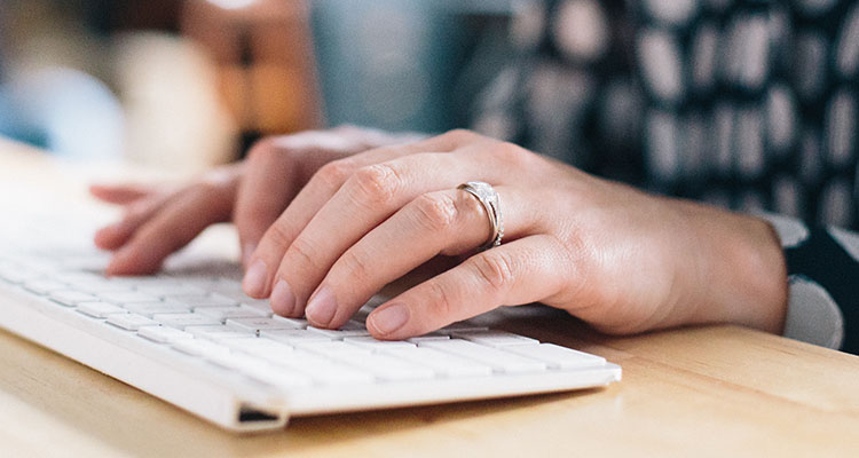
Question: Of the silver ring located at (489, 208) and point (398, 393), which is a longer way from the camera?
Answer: the silver ring located at (489, 208)

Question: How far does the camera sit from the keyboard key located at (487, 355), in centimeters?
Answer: approx. 35.1 centimeters

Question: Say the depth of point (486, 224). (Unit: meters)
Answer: approx. 0.396 meters

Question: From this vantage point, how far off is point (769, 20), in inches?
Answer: approx. 23.3 inches

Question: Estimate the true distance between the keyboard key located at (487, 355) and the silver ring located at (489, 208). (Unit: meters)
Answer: approx. 0.060 meters

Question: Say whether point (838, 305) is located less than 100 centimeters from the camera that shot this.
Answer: yes

